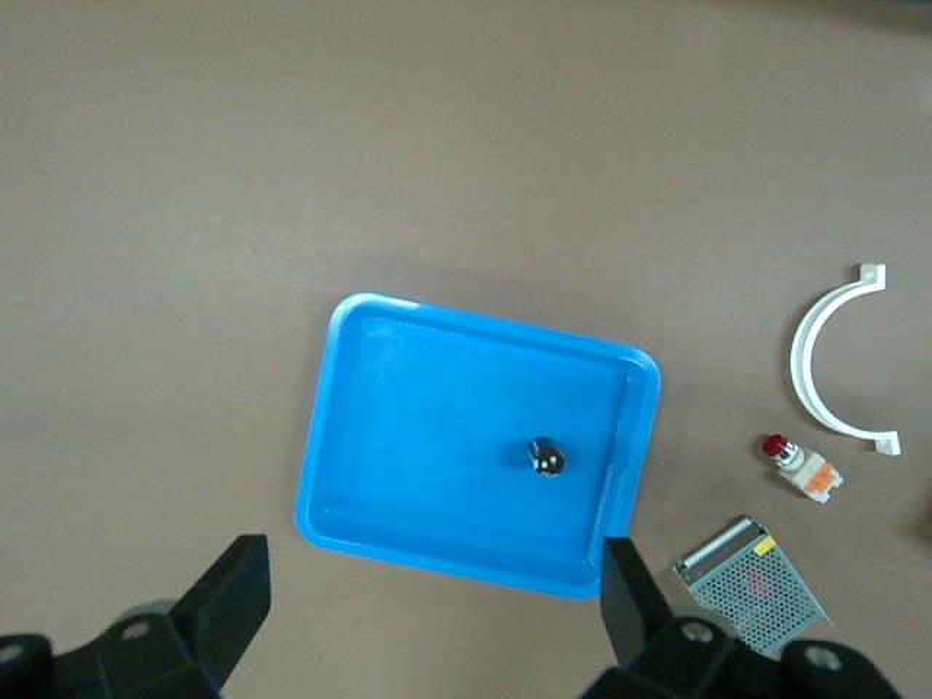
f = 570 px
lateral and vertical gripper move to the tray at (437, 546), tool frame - 25 mm to the left, 174 mm down
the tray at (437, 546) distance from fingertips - 448 mm
